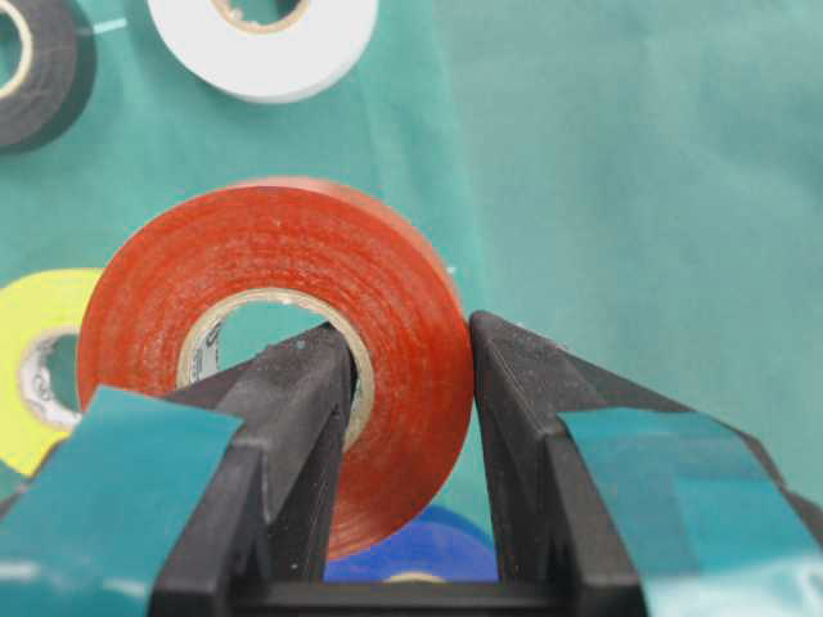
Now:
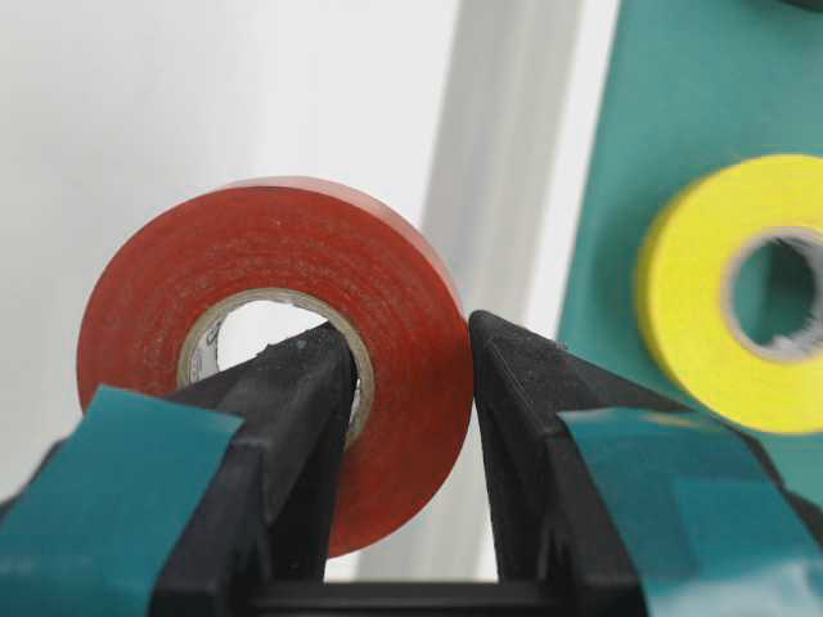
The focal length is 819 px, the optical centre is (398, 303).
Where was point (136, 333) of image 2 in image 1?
moved
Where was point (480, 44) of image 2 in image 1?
out of view
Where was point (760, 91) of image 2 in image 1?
[18, 225]
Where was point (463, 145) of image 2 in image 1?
out of view
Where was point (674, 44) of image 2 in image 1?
out of view
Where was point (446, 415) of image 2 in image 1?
moved
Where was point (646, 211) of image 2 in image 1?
out of view
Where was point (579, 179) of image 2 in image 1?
out of view
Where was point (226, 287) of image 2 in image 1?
moved
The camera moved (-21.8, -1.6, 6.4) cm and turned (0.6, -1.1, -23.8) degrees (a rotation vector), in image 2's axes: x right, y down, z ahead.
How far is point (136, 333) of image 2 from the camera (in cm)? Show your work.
In image 1: it moved, so can't triangulate
Depth by eye ≈ 12.5 cm
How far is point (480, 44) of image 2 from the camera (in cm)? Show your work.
In image 1: out of view, so can't triangulate
Depth by eye ≈ 24.4 cm
